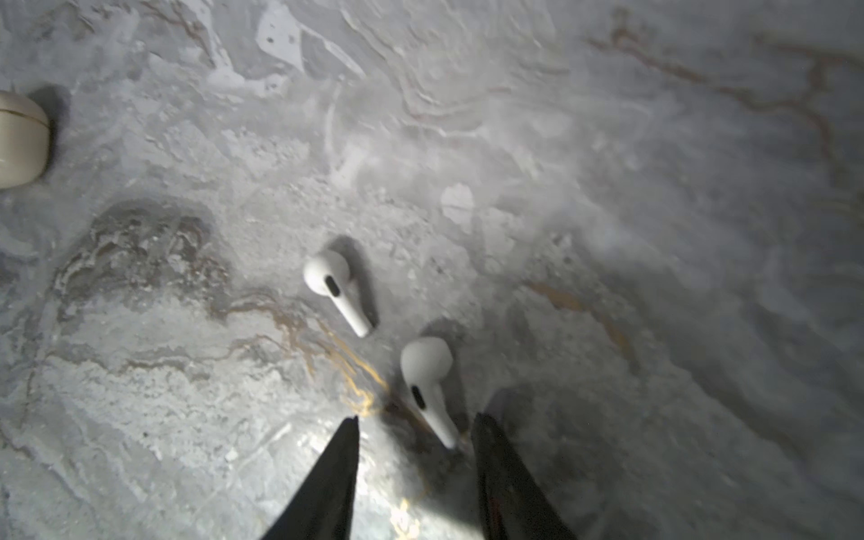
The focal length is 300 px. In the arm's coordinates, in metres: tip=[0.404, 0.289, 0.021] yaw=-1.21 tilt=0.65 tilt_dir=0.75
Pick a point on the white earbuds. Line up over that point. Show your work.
White earbuds: at (334, 285)
Going straight down, the gripper lands at: (420, 422)
Error right in the picture ≈ -0.026 m
Error up in the picture ≈ 0.044 m
Picture right, in the arm's axes = (cos(yaw), sin(yaw)) = (cos(-1.21), sin(-1.21)) = (0.353, -0.936)
Picture up, in the arm's axes = (-sin(yaw), cos(yaw)) = (0.936, 0.353)
Move = error right · picture right + error up · picture up = -0.026 · (0.353, -0.936) + 0.044 · (0.936, 0.353) = (0.032, 0.040) m
Target = tip + move = (0.404, 0.289) + (0.032, 0.040) = (0.436, 0.329) m
Length of the move = √(0.032² + 0.040²) = 0.051 m
Lined up already (within 0.02 m)? 0.051 ≥ 0.02, so no
